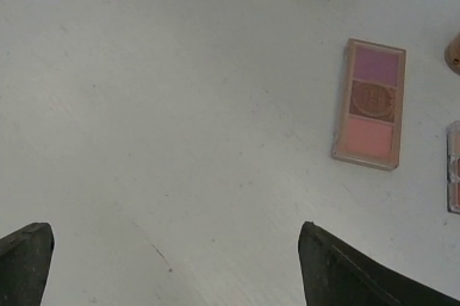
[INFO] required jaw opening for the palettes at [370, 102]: 4.4 centimetres
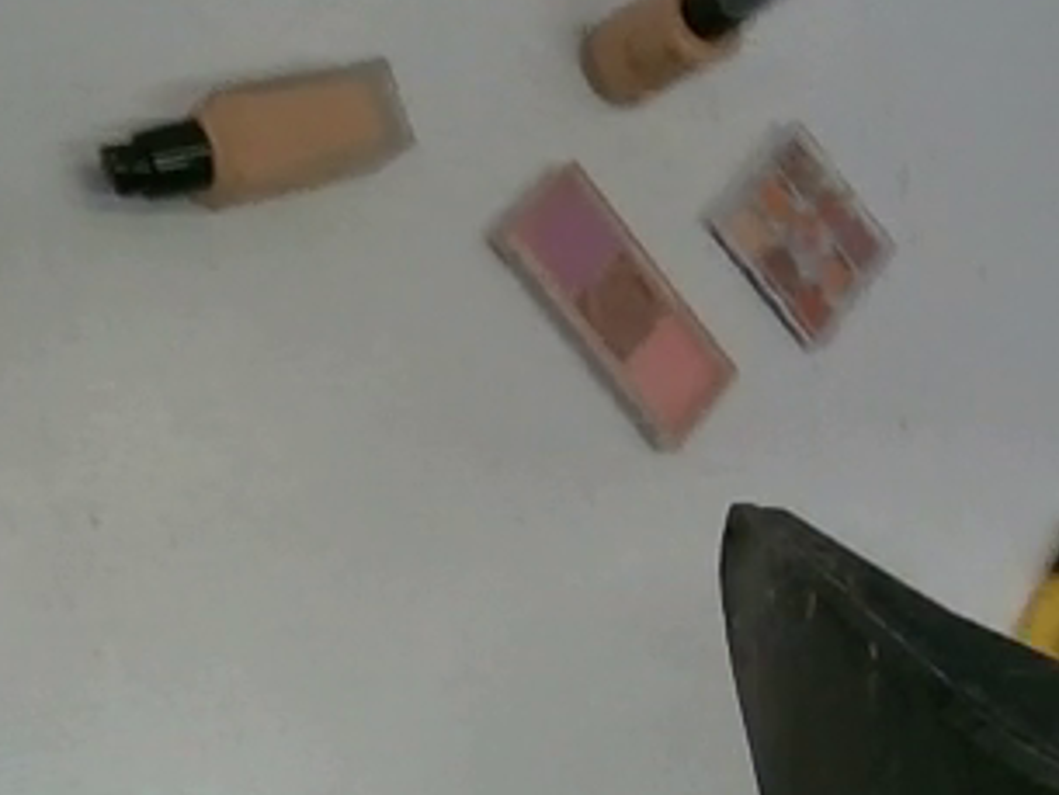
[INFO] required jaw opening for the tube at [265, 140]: 3.7 centimetres
